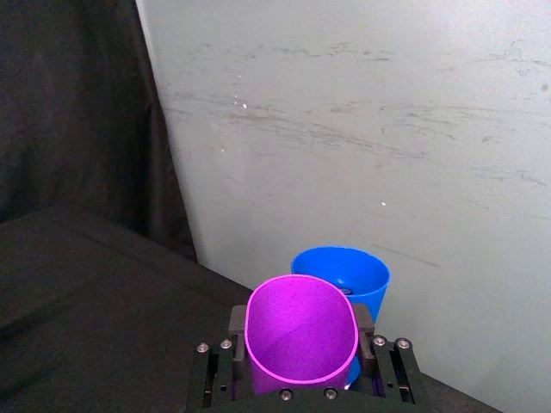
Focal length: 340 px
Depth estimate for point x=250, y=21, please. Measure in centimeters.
62.2 cm

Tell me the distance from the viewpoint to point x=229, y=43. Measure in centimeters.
67.1 cm

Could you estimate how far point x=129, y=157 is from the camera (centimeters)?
82.4 cm

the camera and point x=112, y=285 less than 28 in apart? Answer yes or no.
Yes

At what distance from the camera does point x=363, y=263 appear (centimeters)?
29.1 cm

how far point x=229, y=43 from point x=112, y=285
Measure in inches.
19.6 in

